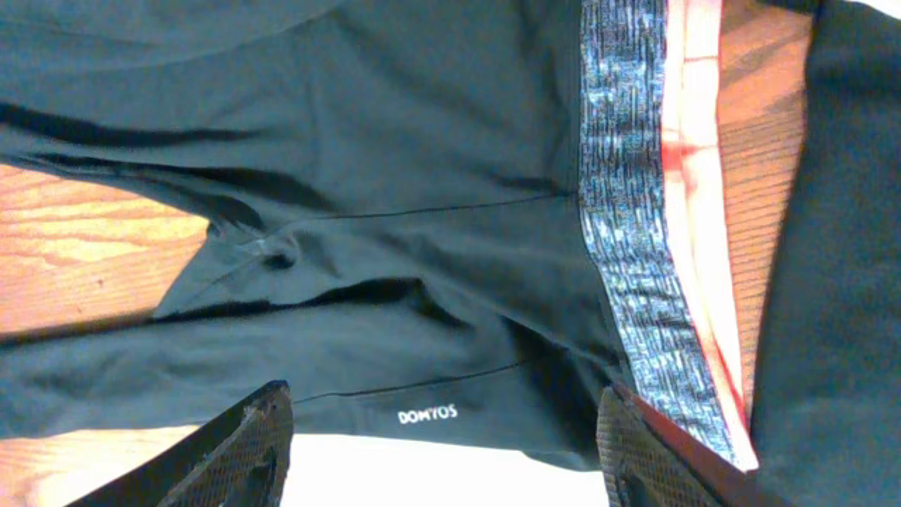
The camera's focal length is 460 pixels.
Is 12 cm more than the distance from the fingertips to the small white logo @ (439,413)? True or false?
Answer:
False.
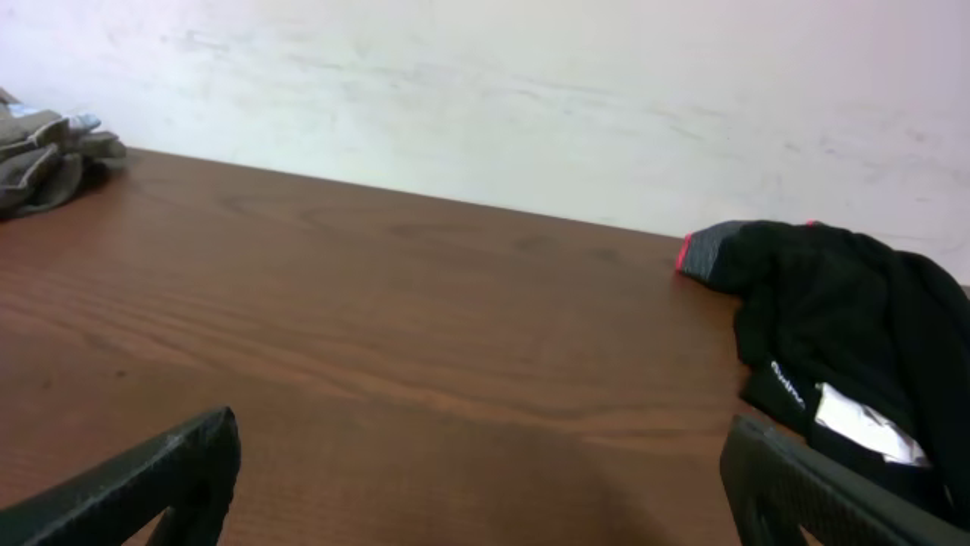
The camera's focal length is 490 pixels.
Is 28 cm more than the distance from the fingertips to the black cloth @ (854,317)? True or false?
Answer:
False.
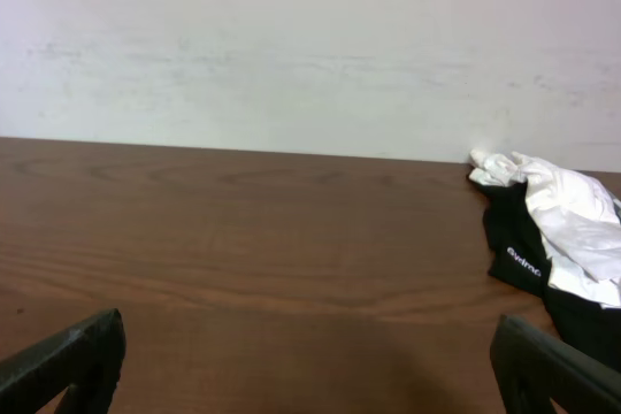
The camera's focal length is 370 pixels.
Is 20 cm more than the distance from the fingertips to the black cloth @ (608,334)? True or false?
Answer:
False.
